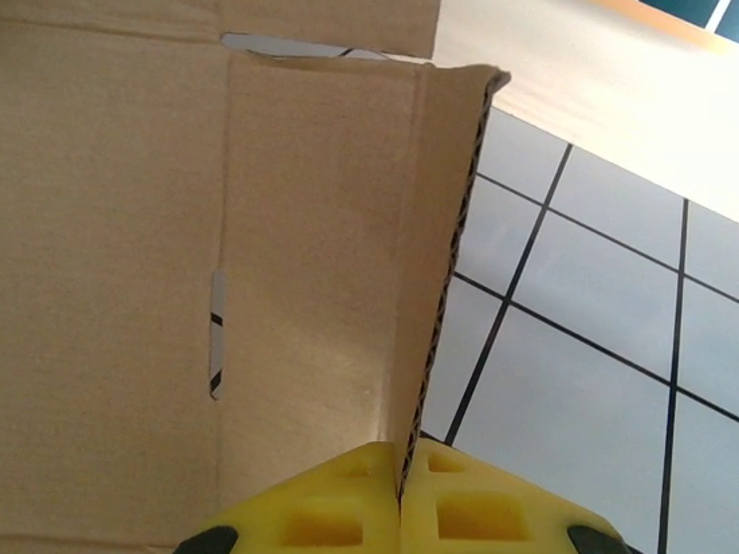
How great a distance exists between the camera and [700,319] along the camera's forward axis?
31.9cm

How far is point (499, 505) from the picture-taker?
69mm

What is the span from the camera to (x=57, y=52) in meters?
0.13

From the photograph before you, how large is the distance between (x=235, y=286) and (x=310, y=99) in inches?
2.16

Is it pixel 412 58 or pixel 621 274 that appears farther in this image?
pixel 621 274

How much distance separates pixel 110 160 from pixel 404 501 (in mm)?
116

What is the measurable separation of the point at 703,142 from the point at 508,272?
0.20 meters

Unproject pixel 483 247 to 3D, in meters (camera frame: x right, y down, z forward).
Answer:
(0.069, -0.018, 0.319)

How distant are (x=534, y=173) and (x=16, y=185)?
12.92 inches

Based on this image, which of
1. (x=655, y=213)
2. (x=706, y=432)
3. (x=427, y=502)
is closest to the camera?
(x=427, y=502)

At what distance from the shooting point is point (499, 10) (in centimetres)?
38.8

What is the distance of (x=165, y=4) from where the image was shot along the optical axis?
0.13 m

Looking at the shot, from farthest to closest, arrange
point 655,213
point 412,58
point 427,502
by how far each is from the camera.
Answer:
1. point 655,213
2. point 412,58
3. point 427,502

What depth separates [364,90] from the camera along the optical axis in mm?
129

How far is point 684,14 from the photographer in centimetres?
33.8

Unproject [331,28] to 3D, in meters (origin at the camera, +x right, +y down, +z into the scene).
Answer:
(-0.009, -0.059, 0.126)

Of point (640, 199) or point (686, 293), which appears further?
point (640, 199)

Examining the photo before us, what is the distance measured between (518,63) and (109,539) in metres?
0.40

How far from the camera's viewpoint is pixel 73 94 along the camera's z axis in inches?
5.24

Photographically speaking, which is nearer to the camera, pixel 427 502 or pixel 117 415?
pixel 427 502

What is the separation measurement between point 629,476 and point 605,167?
25.9 centimetres

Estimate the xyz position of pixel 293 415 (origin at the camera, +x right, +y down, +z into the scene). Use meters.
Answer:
(-0.023, 0.041, 0.158)

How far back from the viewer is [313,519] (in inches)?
2.81
